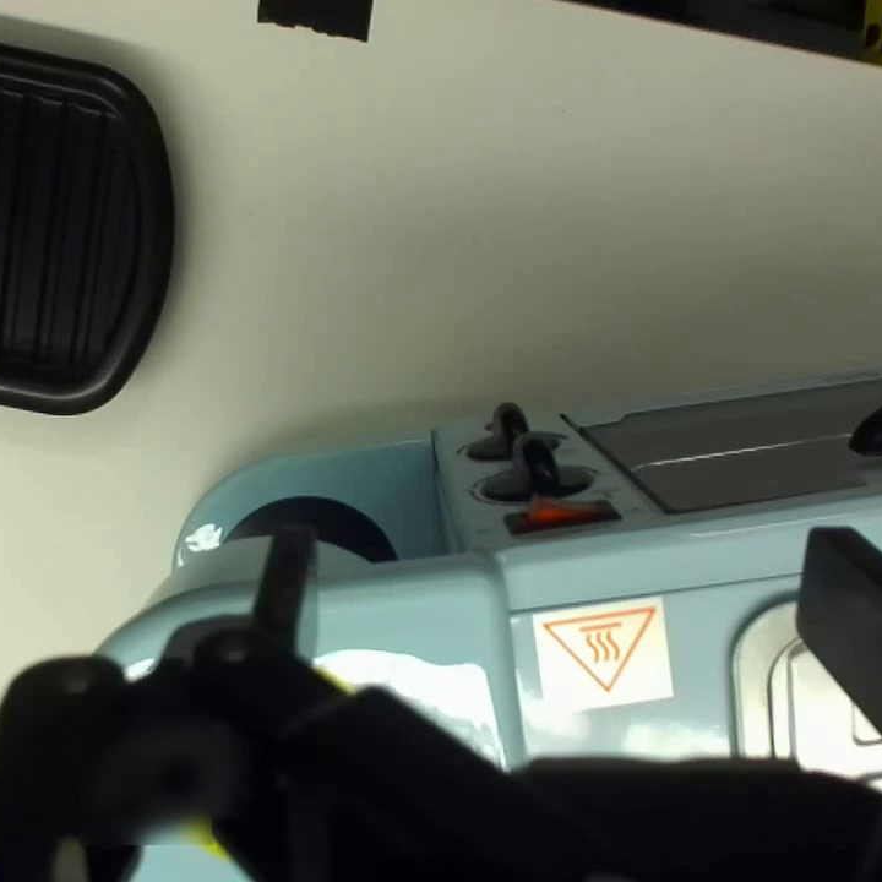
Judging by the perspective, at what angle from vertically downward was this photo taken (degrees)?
13
